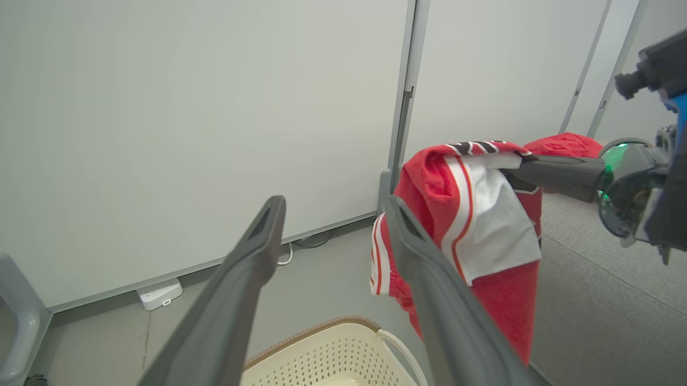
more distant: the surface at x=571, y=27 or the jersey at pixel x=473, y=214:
surface at x=571, y=27
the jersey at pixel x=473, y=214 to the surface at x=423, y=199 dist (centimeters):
3.3
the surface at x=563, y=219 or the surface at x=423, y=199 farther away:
surface at x=563, y=219
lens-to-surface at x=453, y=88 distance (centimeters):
87.8
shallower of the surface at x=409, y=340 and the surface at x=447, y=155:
surface at x=447, y=155
